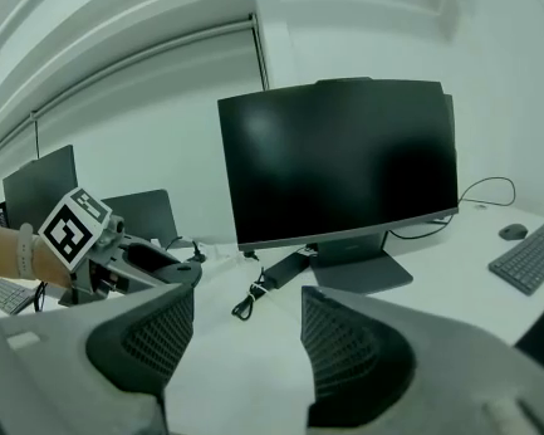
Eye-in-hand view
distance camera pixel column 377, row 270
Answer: 43.9 centimetres
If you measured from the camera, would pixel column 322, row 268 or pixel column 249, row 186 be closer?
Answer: pixel column 249, row 186
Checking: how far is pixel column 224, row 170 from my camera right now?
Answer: 87.2 centimetres
